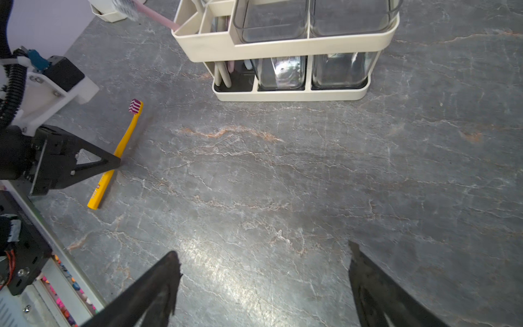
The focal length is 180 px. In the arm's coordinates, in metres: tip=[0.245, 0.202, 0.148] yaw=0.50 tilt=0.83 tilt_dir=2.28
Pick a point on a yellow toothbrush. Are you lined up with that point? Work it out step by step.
Yellow toothbrush: pixel (137, 105)
Going straight down, the gripper lands at: (288, 244)
Offset right in the picture ≈ -0.261 m
Offset up in the picture ≈ 0.209 m
Picture right, in the arm's axes = (cos(yaw), sin(yaw)) = (cos(0.50), sin(0.50)) = (0.878, 0.479)
Picture up, in the arm's axes = (-sin(yaw), cos(yaw)) = (-0.479, 0.878)
Move = offset right * picture right + offset up * picture up = -0.261 * (0.878, 0.479) + 0.209 * (-0.479, 0.878) = (-0.329, 0.058) m
New position = tip + move = (0.245, 0.202) + (-0.329, 0.058) = (-0.084, 0.260) m
Distance to move = sqrt((-0.329)^2 + 0.058^2) = 0.334 m
Lined up (within 0.02 m)? 0.334 >= 0.02, so no
